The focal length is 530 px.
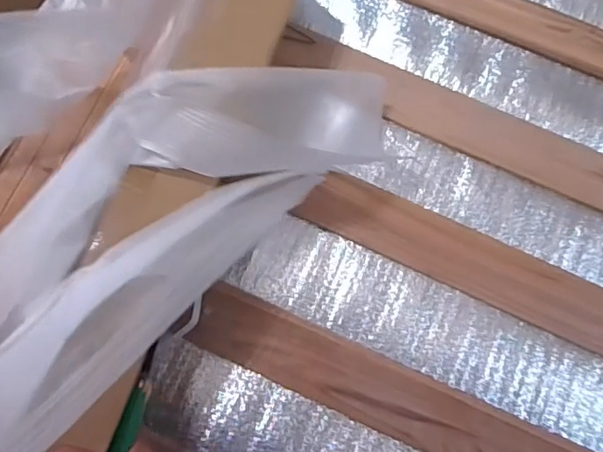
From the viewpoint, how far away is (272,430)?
0.649m

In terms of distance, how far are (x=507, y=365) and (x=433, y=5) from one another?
504 mm

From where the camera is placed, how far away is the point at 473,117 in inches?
28.73

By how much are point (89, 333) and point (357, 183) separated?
379 millimetres

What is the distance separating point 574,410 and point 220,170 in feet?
1.664

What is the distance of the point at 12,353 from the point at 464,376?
485mm

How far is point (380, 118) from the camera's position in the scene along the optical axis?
0.701m

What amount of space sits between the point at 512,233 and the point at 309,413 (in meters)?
0.341

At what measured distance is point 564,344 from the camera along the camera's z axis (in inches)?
25.74

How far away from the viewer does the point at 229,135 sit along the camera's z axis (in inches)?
20.92

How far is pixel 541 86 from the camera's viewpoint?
2.360 feet

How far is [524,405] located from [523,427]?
2.6 centimetres

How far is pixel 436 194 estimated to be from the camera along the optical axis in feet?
2.303

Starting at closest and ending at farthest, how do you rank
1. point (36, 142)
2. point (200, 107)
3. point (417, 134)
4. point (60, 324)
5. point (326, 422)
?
point (60, 324), point (200, 107), point (36, 142), point (326, 422), point (417, 134)

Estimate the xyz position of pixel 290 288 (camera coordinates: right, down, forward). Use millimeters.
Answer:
(-12, 76, 679)

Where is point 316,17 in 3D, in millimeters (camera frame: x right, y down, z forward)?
(23, -310, 750)

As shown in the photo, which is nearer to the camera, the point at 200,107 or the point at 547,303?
the point at 200,107

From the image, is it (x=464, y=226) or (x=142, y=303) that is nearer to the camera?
(x=142, y=303)

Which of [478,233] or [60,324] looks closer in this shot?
[60,324]

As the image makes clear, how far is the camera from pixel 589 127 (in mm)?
705

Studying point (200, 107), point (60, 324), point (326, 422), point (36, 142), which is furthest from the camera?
point (326, 422)

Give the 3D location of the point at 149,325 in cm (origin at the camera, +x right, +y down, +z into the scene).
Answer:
(-13.0, 8.3, 46.9)

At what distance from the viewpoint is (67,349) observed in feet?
1.410
